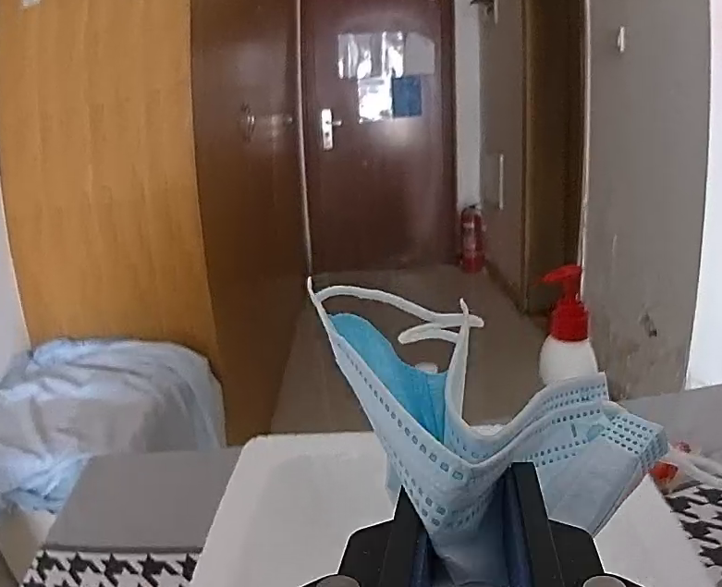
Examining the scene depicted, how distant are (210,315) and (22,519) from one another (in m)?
0.69

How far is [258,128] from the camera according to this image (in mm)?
2172

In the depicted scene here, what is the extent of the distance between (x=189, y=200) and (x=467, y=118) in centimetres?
277.9

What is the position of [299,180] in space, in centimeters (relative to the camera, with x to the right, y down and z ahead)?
(-40.8, -72.7, 364.5)

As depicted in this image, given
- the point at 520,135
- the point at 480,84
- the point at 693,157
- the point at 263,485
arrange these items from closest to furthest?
the point at 263,485 → the point at 693,157 → the point at 520,135 → the point at 480,84

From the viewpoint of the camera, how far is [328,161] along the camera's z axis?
3772 millimetres

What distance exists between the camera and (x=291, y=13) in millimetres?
3172

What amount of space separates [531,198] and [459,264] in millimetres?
1208

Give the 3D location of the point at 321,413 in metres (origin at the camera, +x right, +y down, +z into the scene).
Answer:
(-0.157, 0.451, 2.130)

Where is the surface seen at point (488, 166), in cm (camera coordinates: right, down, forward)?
(80.5, -82.7, 356.2)

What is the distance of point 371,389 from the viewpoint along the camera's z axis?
116 millimetres

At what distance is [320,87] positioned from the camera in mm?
3633

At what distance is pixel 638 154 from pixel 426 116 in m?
2.28

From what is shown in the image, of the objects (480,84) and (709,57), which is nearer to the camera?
(709,57)

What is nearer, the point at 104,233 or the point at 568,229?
the point at 104,233

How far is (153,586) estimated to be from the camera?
376 millimetres

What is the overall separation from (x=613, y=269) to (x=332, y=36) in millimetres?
2585

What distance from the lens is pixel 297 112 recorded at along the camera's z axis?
3.63 m

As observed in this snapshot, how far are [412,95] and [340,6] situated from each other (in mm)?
802

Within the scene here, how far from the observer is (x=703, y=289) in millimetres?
1312

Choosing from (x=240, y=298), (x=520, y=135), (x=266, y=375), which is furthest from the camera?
(x=520, y=135)

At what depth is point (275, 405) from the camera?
2.21 m

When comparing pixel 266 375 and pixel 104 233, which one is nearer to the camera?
pixel 104 233
